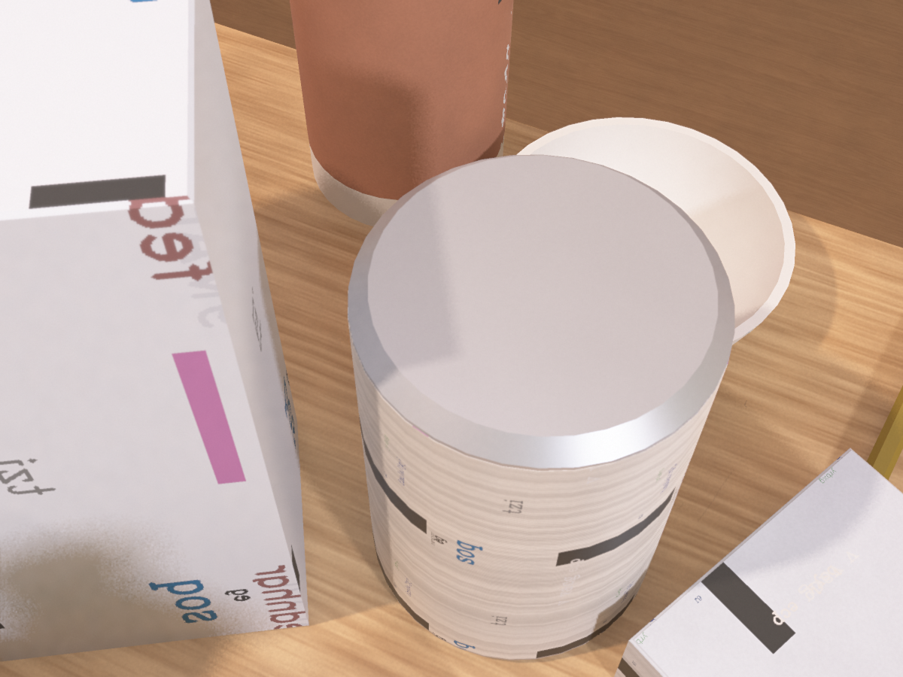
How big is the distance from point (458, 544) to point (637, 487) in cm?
4.1

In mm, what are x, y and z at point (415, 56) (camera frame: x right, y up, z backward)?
(-10, 76, -302)

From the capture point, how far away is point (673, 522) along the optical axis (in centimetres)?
30.6

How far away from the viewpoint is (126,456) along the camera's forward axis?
207 mm

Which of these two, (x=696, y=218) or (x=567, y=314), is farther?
(x=696, y=218)

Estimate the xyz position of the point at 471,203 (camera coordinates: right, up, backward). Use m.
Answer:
(0.004, 0.027, -0.224)

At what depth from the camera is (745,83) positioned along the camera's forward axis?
173.6cm

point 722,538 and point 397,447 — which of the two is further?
point 722,538

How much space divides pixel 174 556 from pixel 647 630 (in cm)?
10.7

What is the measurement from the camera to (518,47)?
1777 millimetres

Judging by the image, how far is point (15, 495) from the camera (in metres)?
0.21

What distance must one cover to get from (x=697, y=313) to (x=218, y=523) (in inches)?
4.18

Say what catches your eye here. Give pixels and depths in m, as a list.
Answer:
- can [530,393]: 0.200 m

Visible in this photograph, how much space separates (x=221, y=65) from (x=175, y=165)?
2.32 inches

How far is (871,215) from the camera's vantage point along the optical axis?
1589 mm

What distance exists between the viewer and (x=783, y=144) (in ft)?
5.46

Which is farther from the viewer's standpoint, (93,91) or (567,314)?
(567,314)

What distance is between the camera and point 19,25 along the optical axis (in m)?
0.17
